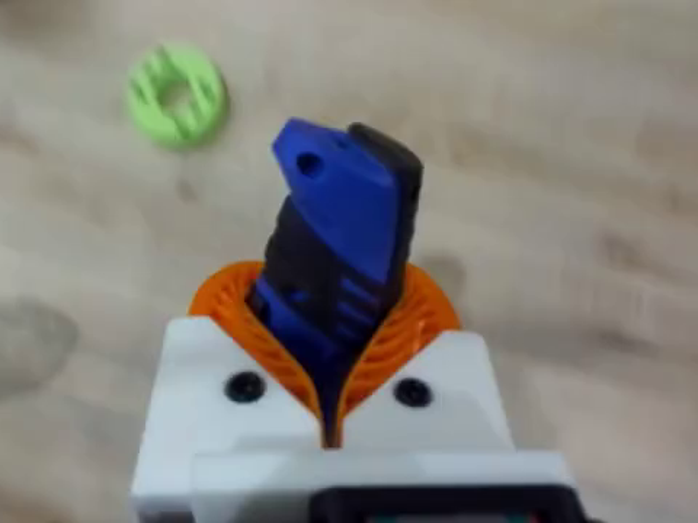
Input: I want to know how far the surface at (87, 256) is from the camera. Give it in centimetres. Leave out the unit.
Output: 49.5
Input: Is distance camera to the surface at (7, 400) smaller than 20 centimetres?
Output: No
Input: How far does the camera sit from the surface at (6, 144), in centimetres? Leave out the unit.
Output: 51.4
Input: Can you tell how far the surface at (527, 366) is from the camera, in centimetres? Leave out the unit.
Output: 46.6
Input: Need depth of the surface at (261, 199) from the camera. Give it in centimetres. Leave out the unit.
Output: 49.6
